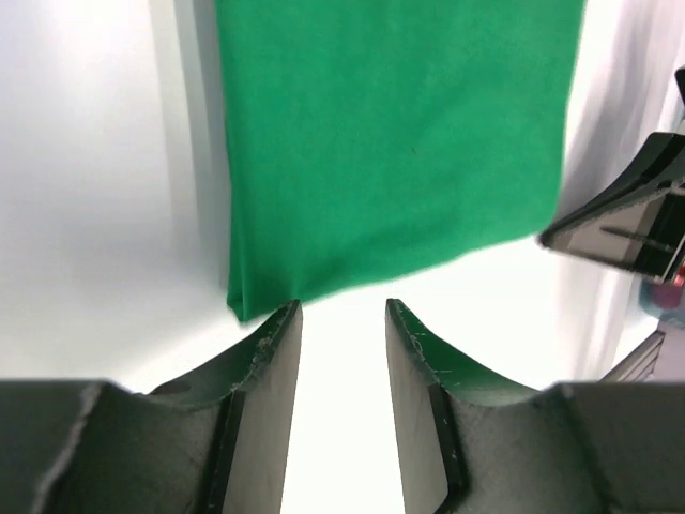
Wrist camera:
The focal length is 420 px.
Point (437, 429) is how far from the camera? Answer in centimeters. Approx. 6.8cm
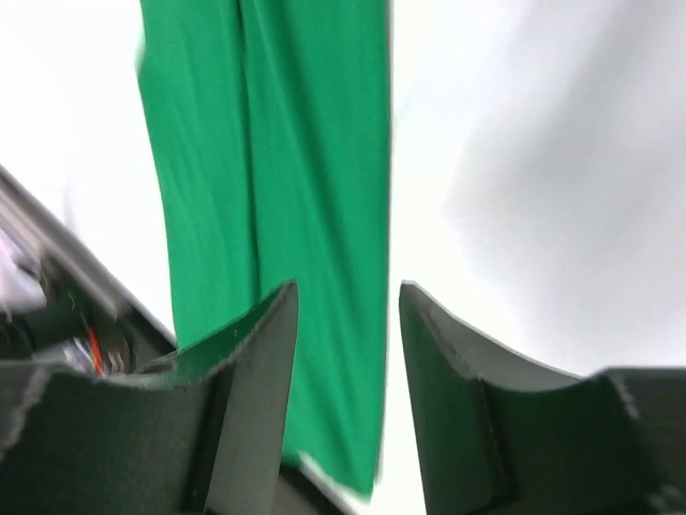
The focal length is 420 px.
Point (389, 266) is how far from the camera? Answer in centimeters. Approx. 25.6cm
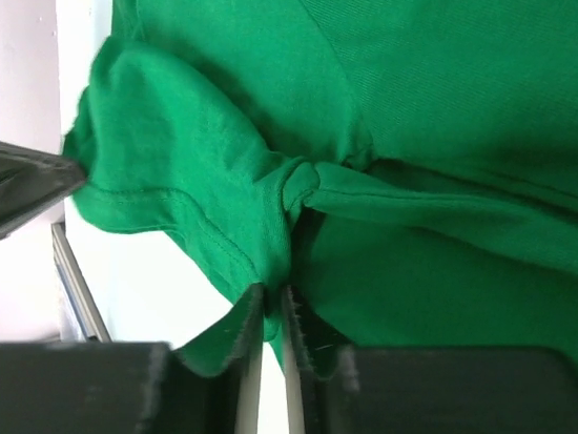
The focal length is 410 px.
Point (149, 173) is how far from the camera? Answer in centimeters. Approx. 22.1cm
